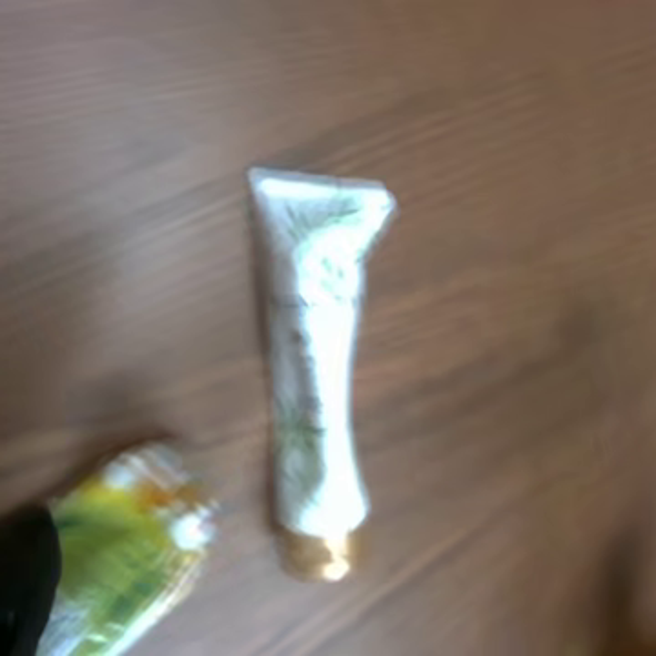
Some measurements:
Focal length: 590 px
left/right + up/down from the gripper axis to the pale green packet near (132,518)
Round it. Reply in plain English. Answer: To center the pale green packet near (132,518) on the tool axis, the gripper moves 10 centimetres left and 13 centimetres down.
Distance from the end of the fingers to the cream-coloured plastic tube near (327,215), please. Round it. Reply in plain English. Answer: Distance from the fingertips to the cream-coloured plastic tube near (327,215): 22 centimetres.
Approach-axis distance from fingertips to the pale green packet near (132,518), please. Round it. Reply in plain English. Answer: In the gripper's forward direction, the gap from the tips to the pale green packet near (132,518) measures 14 centimetres.
